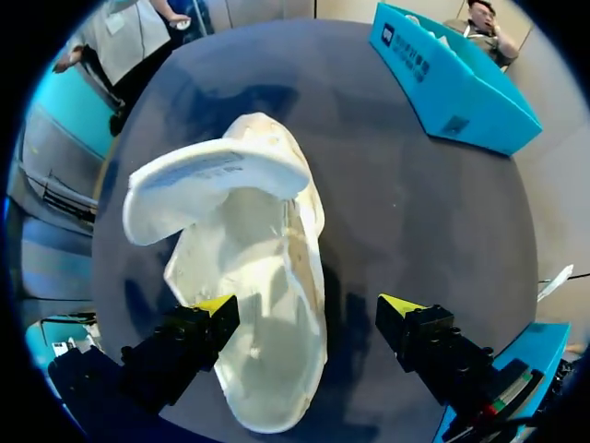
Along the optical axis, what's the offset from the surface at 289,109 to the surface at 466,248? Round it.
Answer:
-5 centimetres
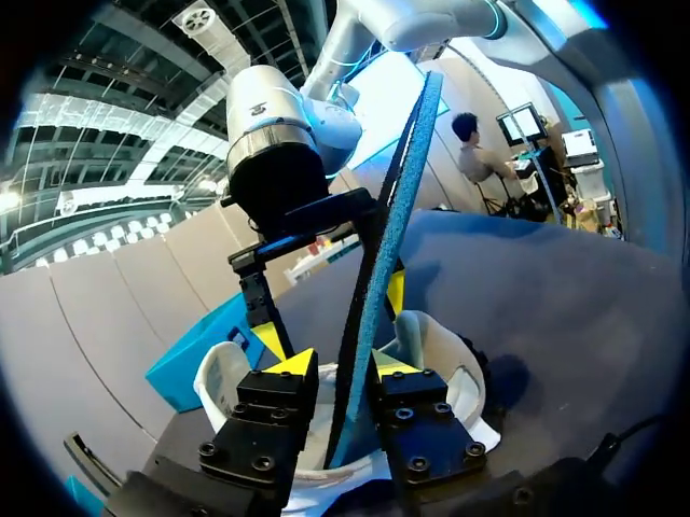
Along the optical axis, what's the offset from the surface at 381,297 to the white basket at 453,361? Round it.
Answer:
3 centimetres
